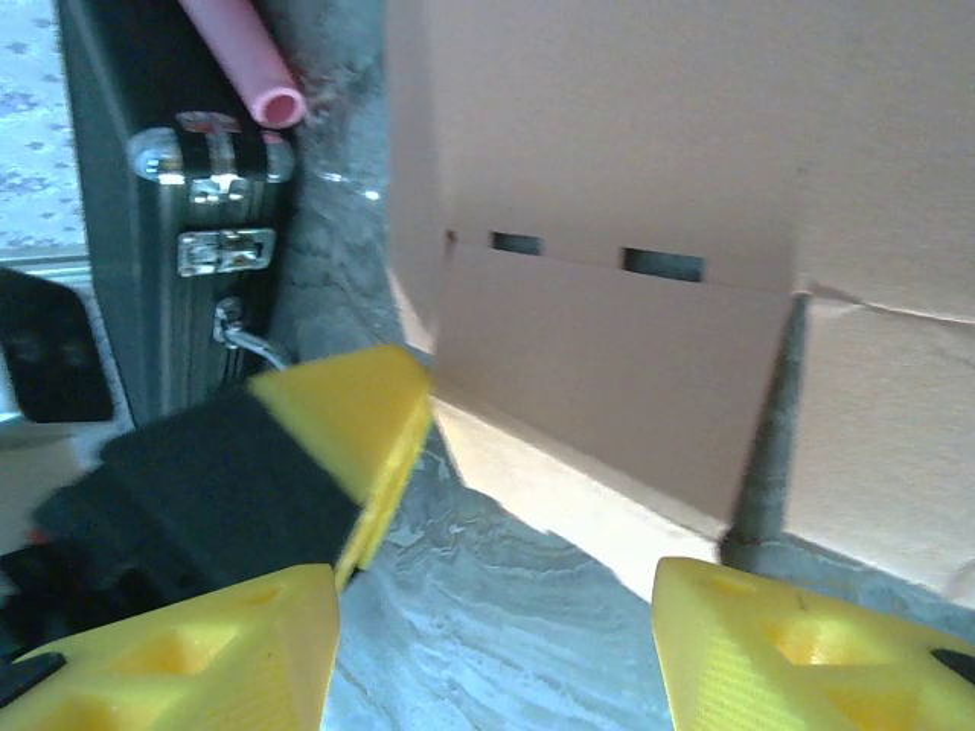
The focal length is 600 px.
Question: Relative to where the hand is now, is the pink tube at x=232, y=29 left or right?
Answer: left

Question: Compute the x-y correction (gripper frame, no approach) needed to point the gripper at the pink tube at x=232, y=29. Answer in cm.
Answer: left 10.8; up 9.4

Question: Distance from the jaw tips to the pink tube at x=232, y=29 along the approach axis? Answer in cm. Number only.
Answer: 21.4

